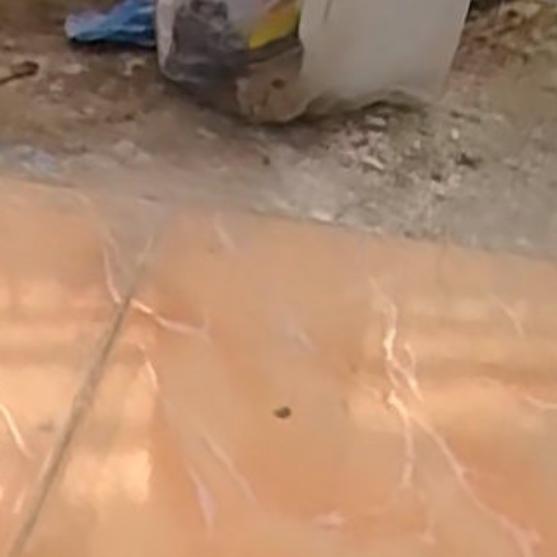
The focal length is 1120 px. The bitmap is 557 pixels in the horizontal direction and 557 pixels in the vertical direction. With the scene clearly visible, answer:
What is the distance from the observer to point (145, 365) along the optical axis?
584mm

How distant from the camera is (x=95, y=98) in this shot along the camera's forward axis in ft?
2.68

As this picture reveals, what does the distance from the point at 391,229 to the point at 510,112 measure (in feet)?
0.58

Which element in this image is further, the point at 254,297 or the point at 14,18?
the point at 14,18

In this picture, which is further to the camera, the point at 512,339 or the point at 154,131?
the point at 154,131

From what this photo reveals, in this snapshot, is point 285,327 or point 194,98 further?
point 194,98

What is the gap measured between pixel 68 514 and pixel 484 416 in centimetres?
21.9

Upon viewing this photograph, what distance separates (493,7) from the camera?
0.94 meters

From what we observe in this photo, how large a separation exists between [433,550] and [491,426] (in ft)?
0.32

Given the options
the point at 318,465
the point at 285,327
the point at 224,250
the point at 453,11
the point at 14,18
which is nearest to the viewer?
the point at 318,465

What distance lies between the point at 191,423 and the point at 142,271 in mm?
129

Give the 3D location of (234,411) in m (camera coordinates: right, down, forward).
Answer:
(-0.022, 0.067, 0.564)

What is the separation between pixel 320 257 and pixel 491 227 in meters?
0.12

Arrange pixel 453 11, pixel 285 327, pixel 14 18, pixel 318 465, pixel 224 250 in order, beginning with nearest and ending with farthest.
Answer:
pixel 318 465
pixel 285 327
pixel 224 250
pixel 453 11
pixel 14 18

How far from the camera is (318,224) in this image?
700 millimetres

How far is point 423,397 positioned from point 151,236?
0.20 metres

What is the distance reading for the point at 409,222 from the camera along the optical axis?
706 millimetres

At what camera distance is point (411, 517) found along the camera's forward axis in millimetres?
516

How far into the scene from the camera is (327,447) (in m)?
0.55

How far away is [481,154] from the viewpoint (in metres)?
0.77

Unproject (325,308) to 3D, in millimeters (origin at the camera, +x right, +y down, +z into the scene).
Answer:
(26, 17, 624)

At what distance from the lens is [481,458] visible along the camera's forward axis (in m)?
0.56

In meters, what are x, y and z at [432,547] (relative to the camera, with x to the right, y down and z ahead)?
(0.069, 0.122, 0.503)
